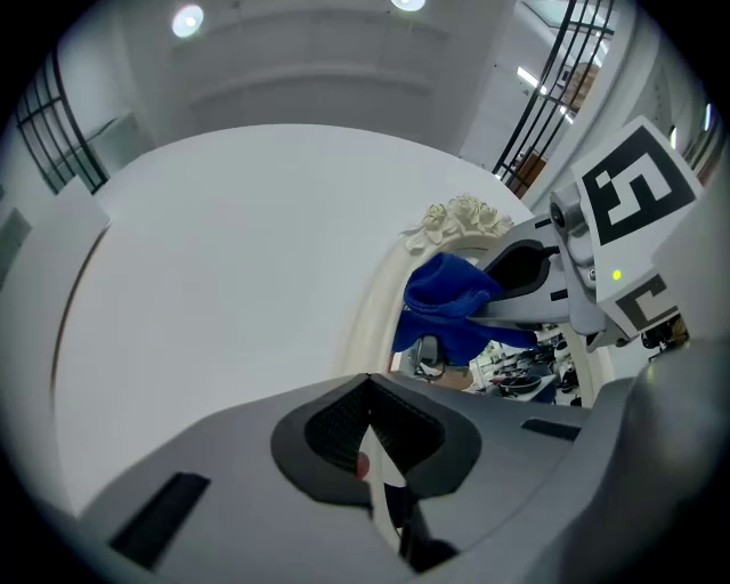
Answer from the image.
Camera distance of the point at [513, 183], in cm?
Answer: 196.0 cm
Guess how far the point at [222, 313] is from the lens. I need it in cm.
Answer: 14.5 cm
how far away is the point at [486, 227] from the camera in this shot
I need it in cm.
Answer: 24.7 cm
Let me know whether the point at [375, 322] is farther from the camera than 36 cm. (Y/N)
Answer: N
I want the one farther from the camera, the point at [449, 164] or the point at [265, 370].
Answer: The point at [449, 164]
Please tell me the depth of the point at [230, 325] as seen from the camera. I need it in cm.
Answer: 14.1 cm
